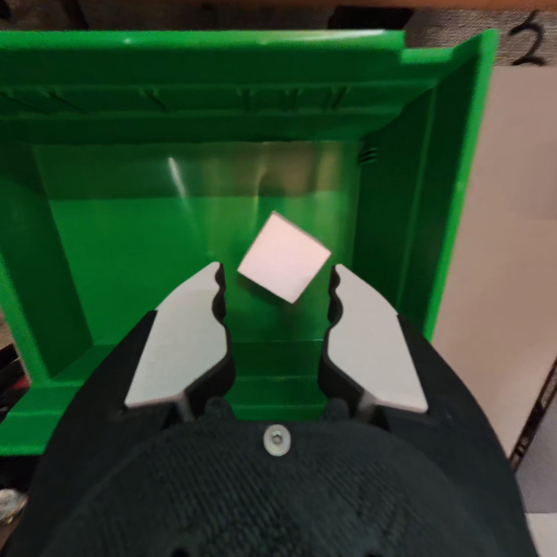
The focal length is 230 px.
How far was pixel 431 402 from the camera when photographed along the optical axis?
0.204 feet

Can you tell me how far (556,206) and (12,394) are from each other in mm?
777

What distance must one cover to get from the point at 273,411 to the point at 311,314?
0.094m

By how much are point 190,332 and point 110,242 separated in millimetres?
181

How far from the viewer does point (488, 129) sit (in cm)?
18.5

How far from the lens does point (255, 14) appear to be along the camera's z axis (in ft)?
2.223

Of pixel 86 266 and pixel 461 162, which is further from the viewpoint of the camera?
pixel 86 266

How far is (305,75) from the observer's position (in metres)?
0.104

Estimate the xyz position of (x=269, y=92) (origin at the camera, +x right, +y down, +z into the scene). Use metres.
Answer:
(-0.005, -0.093, 0.117)

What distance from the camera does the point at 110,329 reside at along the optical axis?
0.773 feet

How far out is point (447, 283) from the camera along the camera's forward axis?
0.227 metres

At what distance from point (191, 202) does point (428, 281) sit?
0.182 meters

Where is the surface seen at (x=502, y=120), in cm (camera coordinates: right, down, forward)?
(17.5, -12.3, 18.3)

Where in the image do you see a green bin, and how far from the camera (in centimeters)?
(211, 120), 14.6 centimeters

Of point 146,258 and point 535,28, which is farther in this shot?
point 535,28

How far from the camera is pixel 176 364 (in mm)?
71

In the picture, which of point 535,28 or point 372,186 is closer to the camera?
point 372,186

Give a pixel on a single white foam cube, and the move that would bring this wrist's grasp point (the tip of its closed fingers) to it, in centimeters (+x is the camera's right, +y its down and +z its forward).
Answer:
(284, 256), offset (0.4, -0.7, 1.0)

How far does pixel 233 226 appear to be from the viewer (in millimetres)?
205
